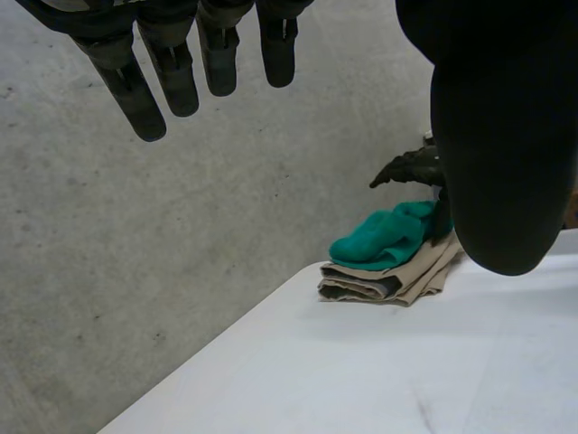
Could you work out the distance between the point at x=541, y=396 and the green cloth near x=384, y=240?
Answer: 30.0 centimetres
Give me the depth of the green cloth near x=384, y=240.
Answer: 57.5 centimetres
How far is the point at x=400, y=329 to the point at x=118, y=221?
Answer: 53.1 centimetres
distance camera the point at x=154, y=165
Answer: 73.6 centimetres
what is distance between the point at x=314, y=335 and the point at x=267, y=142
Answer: 56.5 centimetres
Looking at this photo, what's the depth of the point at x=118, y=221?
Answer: 66.8 centimetres
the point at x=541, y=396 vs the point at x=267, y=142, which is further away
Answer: the point at x=267, y=142
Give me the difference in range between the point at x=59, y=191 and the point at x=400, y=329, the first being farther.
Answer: 11.5 centimetres
